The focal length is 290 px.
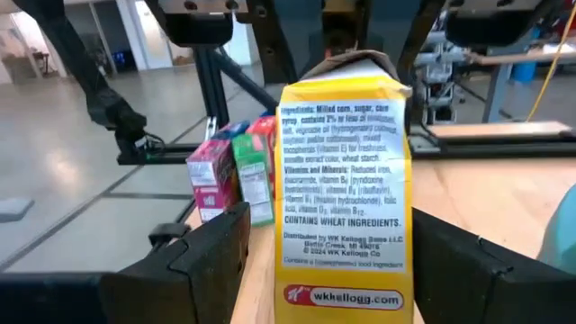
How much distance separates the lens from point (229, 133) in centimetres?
46.2

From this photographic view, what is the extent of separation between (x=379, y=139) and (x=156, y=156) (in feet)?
2.199

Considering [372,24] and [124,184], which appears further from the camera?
[124,184]

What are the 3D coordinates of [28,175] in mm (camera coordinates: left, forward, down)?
(2330, 2567, 114)

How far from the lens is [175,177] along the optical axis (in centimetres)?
230.9

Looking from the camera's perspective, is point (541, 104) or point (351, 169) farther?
point (541, 104)

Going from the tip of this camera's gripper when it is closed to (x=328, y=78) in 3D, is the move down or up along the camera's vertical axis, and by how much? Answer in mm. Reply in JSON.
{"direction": "up", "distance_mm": 44}

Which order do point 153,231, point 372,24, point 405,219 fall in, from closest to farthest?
point 405,219 → point 372,24 → point 153,231

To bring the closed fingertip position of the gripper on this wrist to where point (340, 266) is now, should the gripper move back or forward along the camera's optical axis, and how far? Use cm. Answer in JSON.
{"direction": "back", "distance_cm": 2.5}

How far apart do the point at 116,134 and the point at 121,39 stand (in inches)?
201.01

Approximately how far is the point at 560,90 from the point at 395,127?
176.44 inches

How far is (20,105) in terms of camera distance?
4.178 meters

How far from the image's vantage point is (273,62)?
0.471 ft

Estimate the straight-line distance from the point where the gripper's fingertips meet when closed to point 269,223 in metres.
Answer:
0.341

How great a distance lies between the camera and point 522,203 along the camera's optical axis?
42.4 cm

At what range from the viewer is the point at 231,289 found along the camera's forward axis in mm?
84

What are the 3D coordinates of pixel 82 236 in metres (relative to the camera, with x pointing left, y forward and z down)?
(1.246, 1.733, 0.440)

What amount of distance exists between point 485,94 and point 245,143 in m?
3.782

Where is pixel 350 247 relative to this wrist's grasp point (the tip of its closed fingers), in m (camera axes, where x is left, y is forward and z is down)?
(-0.007, -0.026, 0.006)

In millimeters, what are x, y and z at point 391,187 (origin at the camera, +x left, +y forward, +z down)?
(-29, 81, 7)

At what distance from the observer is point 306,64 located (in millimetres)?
108

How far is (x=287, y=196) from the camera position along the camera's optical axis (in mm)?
87

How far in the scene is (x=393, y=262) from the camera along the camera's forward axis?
0.081m

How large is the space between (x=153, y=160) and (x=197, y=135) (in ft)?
7.695

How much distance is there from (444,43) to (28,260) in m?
2.751

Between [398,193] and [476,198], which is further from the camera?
[476,198]

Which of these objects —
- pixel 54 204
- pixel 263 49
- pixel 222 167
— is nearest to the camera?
pixel 263 49
